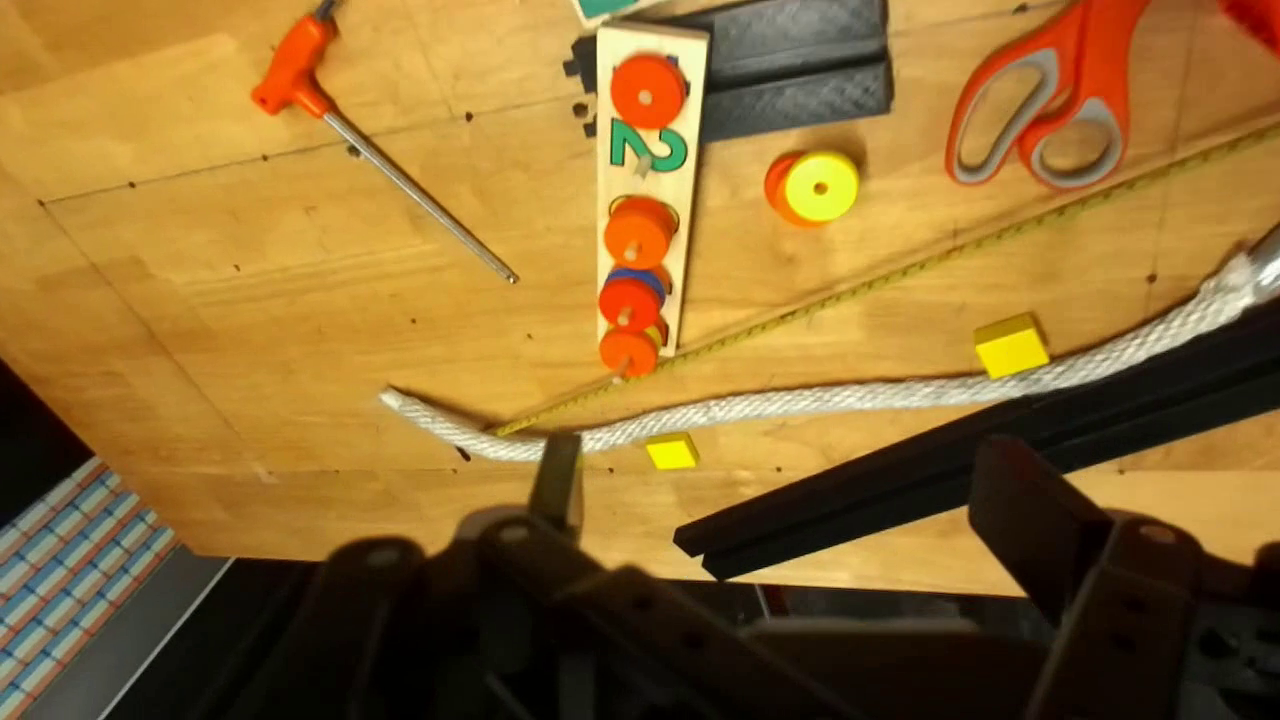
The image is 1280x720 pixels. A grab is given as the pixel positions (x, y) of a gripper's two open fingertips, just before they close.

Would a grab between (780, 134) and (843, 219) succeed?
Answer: Yes

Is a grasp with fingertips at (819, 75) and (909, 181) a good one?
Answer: No

